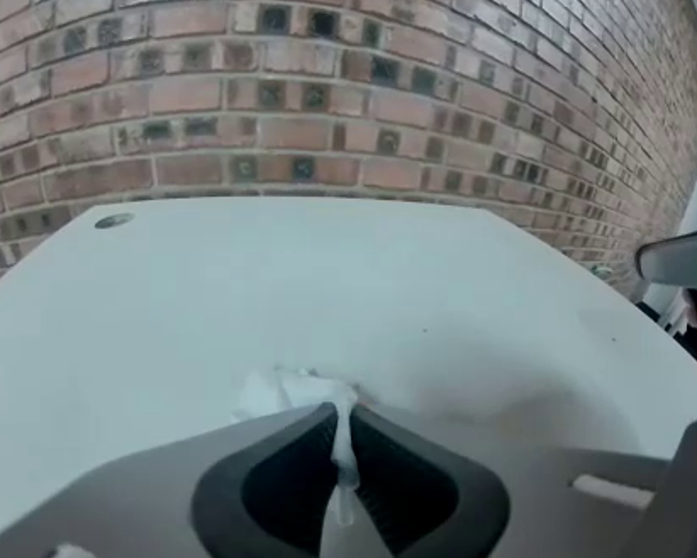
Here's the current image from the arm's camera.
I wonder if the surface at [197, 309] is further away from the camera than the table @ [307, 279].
No.
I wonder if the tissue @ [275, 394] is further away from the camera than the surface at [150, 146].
No.
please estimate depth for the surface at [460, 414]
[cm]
12.7 centimeters.
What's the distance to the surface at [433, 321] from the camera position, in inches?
7.5 inches.
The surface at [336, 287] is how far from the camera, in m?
0.214 meters.
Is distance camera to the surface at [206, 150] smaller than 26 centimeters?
No.
